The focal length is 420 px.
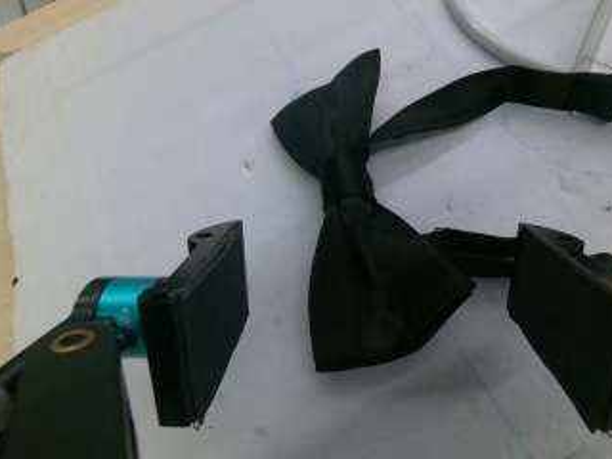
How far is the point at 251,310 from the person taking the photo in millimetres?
135

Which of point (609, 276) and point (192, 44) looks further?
point (192, 44)

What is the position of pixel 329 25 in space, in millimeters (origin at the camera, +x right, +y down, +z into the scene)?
(11, -87, 177)

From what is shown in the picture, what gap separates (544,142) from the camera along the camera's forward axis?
0.428ft

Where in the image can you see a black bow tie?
[368, 278]

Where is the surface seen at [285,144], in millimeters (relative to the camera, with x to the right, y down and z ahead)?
(-7, -31, 152)

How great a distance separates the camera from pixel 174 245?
15.3cm

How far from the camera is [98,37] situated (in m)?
0.216

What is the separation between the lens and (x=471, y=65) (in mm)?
150

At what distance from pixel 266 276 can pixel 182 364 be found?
6.6cm

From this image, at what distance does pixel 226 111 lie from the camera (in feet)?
0.567

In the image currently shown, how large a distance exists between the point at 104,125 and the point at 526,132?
17.2 cm

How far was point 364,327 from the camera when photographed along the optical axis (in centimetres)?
10.8

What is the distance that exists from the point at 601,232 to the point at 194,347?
115 mm

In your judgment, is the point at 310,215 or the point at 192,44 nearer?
the point at 310,215

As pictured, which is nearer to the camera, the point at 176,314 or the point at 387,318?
the point at 176,314

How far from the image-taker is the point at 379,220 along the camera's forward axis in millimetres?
116

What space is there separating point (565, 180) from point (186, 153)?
0.137 metres
